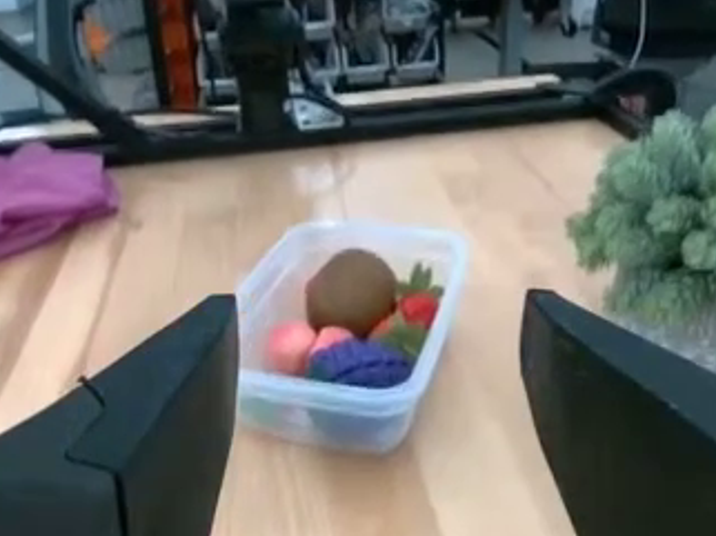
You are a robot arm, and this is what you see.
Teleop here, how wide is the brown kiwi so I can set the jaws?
Approx. 5.9cm.
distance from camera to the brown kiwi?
Approx. 43.2cm.
